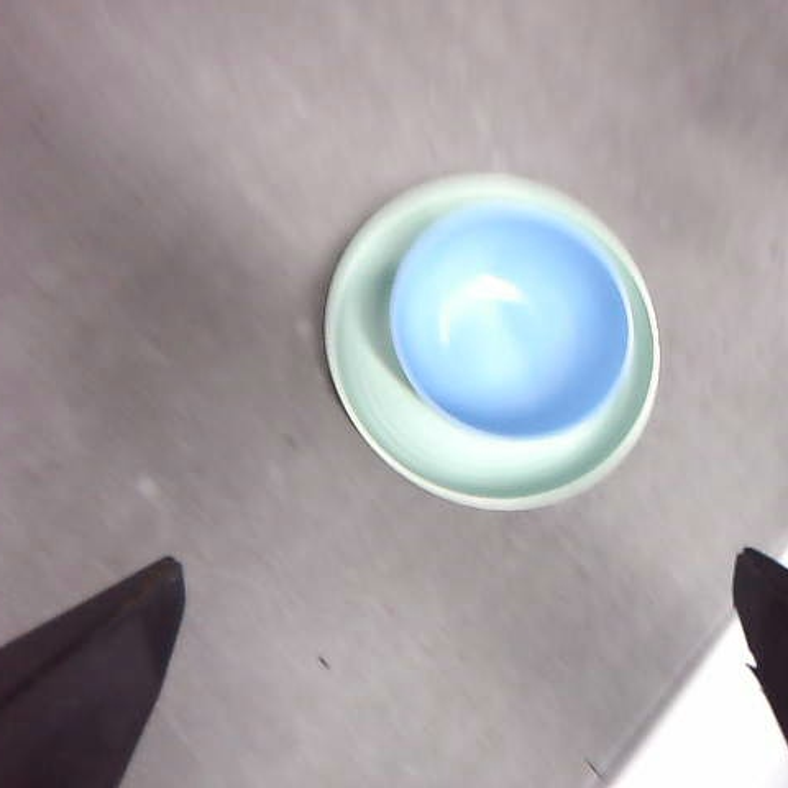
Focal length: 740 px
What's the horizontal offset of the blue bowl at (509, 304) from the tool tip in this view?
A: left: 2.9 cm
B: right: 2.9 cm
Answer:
B
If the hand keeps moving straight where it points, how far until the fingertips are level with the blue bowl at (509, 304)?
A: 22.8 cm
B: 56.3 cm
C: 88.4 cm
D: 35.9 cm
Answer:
D
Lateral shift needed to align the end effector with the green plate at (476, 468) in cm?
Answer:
right: 0.8 cm
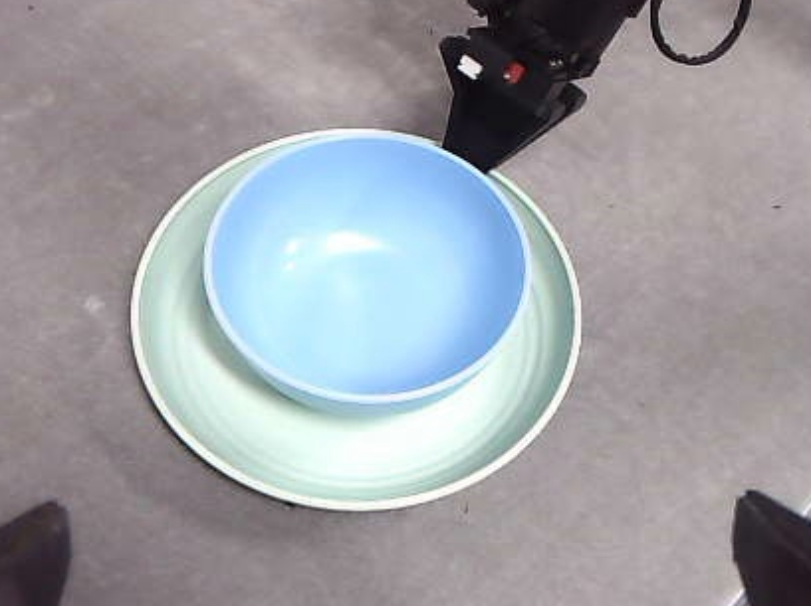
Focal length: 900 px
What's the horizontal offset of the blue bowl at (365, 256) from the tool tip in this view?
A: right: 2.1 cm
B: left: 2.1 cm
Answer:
B
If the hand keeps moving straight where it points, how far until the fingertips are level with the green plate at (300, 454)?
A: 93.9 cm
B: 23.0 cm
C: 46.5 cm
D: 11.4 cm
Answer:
B
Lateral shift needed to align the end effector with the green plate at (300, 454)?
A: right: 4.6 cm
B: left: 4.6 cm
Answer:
B
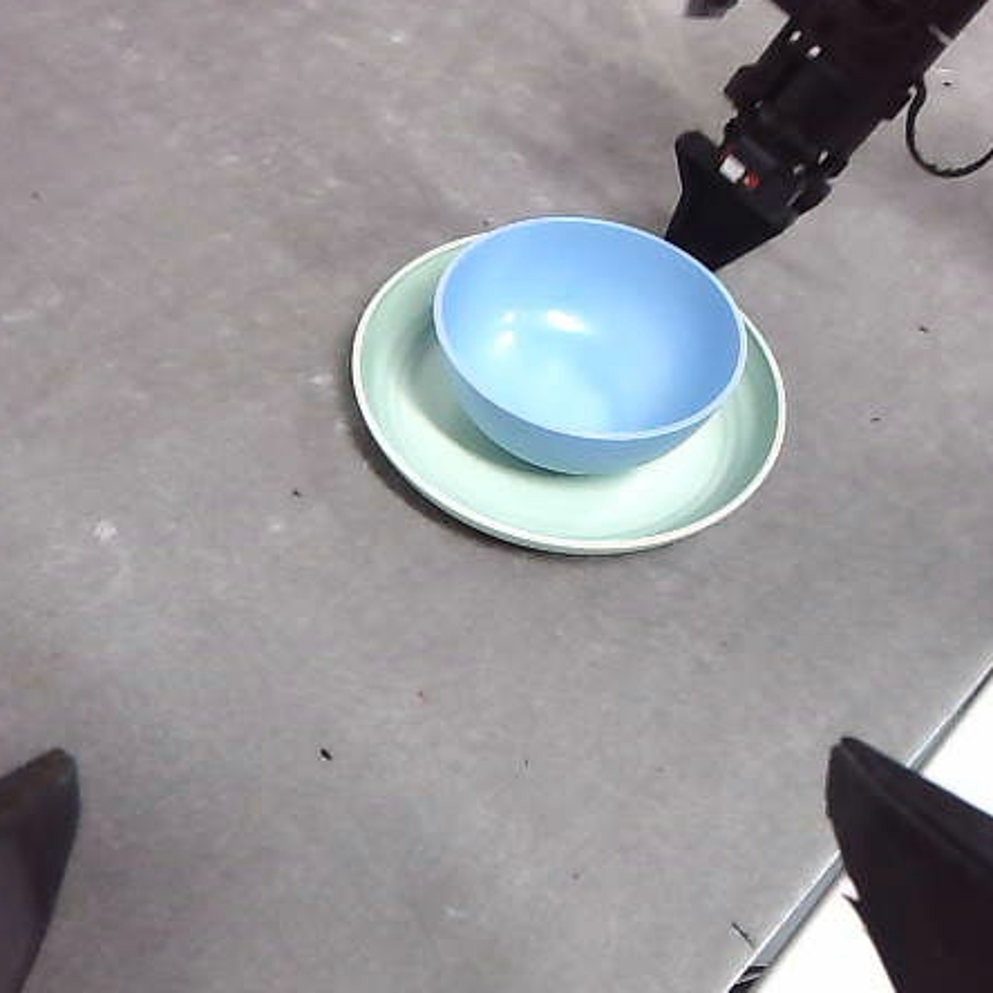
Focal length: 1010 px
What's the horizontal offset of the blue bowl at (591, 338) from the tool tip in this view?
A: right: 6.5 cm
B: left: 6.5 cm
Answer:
A
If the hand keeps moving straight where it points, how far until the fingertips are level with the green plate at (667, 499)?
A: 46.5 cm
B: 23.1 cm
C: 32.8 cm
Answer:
C
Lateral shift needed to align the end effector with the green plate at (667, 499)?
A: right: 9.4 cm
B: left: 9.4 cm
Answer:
A
